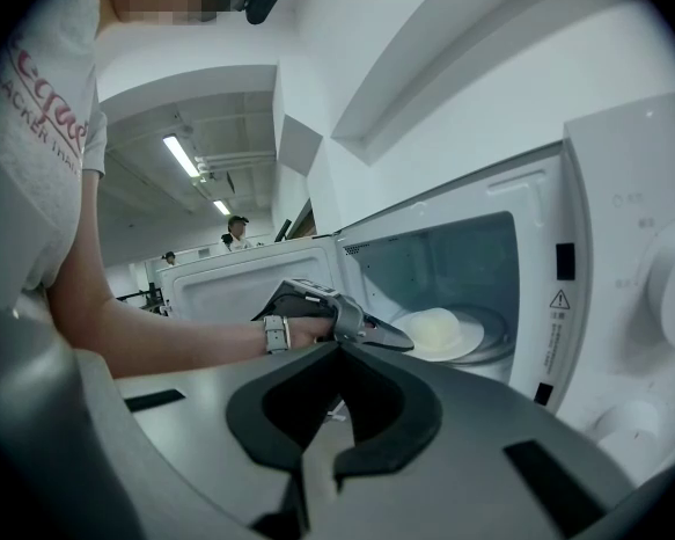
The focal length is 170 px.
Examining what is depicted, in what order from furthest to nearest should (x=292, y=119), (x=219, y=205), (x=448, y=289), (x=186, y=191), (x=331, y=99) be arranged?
1. (x=219, y=205)
2. (x=186, y=191)
3. (x=292, y=119)
4. (x=331, y=99)
5. (x=448, y=289)

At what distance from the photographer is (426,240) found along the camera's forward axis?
0.440 metres

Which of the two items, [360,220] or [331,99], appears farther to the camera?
[331,99]

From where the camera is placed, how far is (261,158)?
261.3 centimetres

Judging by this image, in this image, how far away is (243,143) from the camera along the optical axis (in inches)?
97.60

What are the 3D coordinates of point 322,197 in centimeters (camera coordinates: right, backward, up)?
(-7.9, -84.6, 37.0)

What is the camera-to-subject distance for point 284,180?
226.2 centimetres

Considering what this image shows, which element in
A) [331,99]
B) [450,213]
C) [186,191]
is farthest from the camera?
[186,191]

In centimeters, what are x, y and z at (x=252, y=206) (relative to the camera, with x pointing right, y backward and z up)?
(-240.2, -448.7, 175.6)

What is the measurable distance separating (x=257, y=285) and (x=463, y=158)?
22.93 inches

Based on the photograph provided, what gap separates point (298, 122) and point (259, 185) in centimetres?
410.2

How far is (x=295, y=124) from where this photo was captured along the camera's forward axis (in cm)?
63.7

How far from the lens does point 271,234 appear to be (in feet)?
15.460

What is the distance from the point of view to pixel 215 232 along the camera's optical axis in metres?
4.322

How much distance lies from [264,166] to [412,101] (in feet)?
12.173

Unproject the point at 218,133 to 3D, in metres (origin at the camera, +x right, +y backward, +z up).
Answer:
(-1.976, -2.056, 2.175)

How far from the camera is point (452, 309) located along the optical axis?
0.331 metres

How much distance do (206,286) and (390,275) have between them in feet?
1.313

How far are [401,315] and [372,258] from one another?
149 mm

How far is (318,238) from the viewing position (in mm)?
336

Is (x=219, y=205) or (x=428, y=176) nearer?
(x=428, y=176)

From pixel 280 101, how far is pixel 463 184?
1.021 m

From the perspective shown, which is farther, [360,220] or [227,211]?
[227,211]
